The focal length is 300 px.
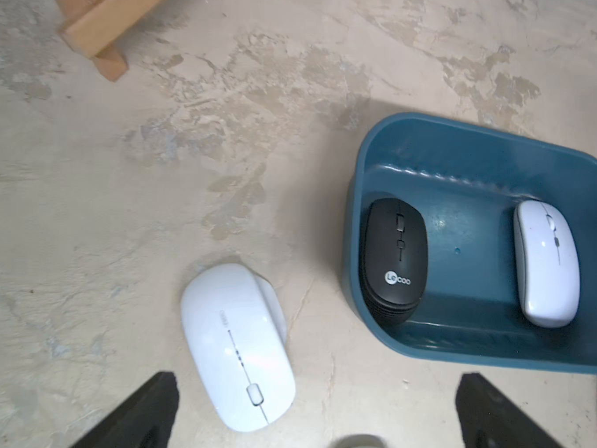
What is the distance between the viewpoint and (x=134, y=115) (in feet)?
0.838

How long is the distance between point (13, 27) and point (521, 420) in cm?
39.7

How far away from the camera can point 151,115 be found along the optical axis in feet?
0.844

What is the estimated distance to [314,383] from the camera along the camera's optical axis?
0.229 m

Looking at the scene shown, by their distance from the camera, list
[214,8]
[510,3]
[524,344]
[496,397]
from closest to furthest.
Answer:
1. [496,397]
2. [524,344]
3. [214,8]
4. [510,3]

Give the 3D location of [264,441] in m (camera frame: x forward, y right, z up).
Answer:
(0.217, -0.023, -0.146)

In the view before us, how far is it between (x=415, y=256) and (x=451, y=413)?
0.127m

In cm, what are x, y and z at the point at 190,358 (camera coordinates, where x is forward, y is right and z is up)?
(22.3, -7.7, -9.2)

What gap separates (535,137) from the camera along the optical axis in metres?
0.309

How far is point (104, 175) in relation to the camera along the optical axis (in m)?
0.242

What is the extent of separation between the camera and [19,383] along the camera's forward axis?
0.680 ft

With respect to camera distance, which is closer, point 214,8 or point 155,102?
point 155,102

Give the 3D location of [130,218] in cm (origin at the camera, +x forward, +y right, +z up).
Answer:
(23.8, -12.7, 0.4)

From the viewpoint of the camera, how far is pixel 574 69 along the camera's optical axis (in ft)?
1.121

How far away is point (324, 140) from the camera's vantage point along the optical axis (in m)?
0.274

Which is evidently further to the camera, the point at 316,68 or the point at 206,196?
the point at 316,68

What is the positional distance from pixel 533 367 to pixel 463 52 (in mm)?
306

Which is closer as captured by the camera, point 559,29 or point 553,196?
point 553,196

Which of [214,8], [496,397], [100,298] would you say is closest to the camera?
[496,397]

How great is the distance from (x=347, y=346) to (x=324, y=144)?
0.166 m

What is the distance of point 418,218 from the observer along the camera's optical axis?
0.246 meters

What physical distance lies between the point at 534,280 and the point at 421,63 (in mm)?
231

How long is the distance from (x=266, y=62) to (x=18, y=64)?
0.197 m
